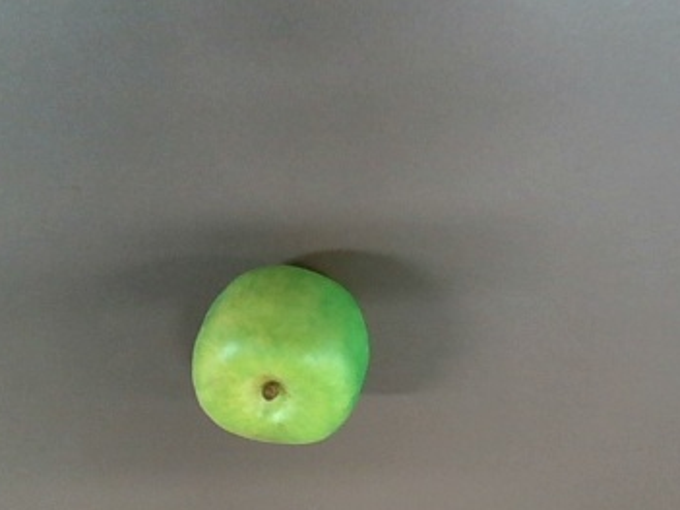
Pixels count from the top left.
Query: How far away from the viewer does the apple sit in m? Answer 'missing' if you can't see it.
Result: 0.314
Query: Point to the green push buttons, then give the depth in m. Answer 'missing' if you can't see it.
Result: missing
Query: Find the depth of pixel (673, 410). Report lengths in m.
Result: 0.372
